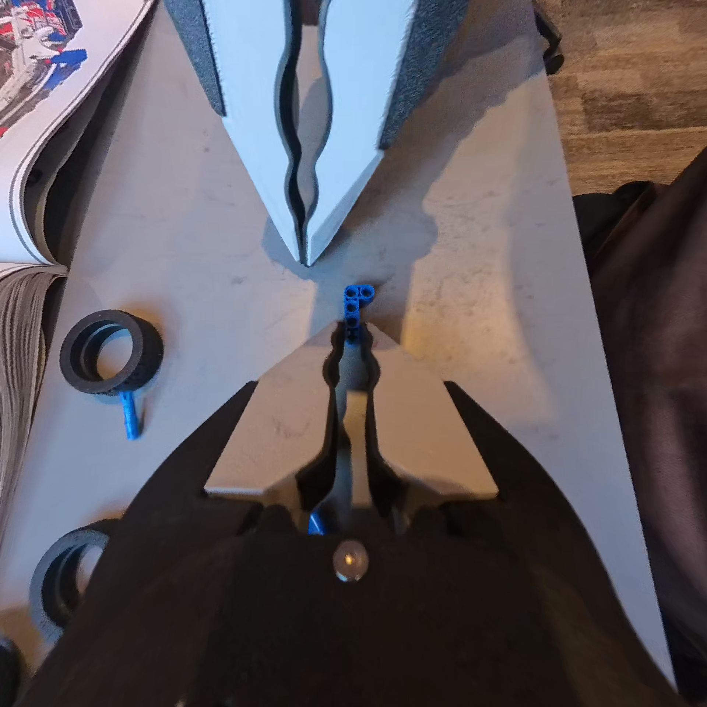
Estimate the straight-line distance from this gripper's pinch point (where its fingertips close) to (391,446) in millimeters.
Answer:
88

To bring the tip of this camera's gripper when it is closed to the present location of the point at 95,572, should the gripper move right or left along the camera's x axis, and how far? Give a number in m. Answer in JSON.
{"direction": "left", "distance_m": 0.045}

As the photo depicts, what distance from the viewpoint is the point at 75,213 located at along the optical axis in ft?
0.58

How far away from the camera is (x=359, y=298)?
0.15 meters

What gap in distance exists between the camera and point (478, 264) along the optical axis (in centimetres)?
15.9

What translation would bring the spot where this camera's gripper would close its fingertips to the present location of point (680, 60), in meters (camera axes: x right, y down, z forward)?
(1.100, -0.970, 0.846)

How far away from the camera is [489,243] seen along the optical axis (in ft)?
0.53

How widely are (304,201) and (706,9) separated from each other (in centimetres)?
190.3

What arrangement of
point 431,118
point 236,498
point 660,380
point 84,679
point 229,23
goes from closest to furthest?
point 84,679 → point 236,498 → point 229,23 → point 660,380 → point 431,118

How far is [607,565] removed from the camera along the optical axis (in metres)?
0.13

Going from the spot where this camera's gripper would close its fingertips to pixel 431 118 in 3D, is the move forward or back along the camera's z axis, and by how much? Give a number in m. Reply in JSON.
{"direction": "forward", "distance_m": 0.029}

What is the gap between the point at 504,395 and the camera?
0.14m

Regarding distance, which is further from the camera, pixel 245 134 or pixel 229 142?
pixel 229 142

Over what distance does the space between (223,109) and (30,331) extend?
5.82 inches

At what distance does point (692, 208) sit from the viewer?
16.0 centimetres

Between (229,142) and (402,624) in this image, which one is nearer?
(402,624)

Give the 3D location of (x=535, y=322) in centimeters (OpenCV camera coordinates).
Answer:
(9.2, -1.6, 15.1)

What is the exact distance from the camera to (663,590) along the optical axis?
0.582 feet

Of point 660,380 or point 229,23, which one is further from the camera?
point 660,380

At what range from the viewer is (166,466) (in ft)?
0.23

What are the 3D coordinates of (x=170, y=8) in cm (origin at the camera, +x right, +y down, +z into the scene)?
(-5.4, -10.2, 8.8)

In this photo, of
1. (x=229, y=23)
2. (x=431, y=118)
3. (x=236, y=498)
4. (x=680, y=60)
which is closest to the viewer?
(x=236, y=498)

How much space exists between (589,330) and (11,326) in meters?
0.28

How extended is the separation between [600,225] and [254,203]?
0.26m

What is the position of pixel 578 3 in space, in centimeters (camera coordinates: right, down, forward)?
(81.5, -126.7, 107.5)

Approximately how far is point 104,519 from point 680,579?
0.966 ft

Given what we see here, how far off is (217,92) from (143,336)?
107 mm
